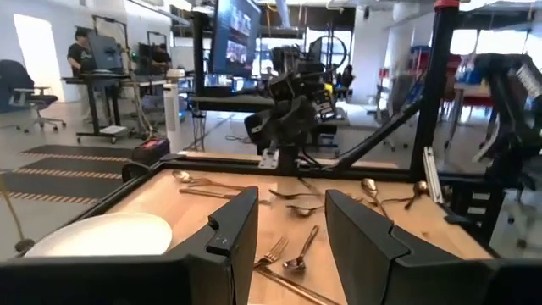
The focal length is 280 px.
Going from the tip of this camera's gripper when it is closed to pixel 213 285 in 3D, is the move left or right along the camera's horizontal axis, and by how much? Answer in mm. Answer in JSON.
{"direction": "left", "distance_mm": 20}

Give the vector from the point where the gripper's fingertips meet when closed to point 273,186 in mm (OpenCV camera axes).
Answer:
(-11, 62, 594)

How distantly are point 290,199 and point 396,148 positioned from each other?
3.318 meters

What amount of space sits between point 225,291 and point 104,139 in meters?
4.794

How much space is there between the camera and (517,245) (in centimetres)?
186.7

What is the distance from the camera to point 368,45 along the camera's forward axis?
15.446 feet

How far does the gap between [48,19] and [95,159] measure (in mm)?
3007

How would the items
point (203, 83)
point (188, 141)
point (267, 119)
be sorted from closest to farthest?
point (267, 119), point (203, 83), point (188, 141)

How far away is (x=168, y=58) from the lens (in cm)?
495.9

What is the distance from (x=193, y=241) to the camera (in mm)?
64

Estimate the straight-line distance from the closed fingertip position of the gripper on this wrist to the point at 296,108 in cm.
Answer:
40.4

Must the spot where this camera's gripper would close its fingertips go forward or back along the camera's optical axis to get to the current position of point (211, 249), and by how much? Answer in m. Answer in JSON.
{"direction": "back", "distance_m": 0.049}

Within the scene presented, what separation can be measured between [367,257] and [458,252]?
0.509 metres

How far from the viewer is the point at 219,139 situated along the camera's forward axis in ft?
13.089

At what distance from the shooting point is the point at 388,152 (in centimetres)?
348.3

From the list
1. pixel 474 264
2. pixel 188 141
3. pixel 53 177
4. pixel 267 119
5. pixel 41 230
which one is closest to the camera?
pixel 474 264

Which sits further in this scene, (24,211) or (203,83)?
(24,211)

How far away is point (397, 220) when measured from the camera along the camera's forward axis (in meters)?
0.566

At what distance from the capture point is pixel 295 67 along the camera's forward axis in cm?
57.3

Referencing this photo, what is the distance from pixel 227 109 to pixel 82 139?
382.5 centimetres

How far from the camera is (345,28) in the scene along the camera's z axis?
4749 millimetres

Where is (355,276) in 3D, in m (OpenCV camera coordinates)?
(0.025, 0.037, 0.082)

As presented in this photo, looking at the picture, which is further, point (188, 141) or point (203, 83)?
point (188, 141)

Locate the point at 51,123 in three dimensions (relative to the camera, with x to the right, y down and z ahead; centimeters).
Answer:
(-369.7, -53.1, 451.3)

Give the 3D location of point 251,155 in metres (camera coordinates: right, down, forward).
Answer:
(-0.074, 0.001, 0.912)

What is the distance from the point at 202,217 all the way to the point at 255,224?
49.9 centimetres

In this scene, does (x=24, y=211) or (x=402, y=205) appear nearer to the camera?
(x=402, y=205)
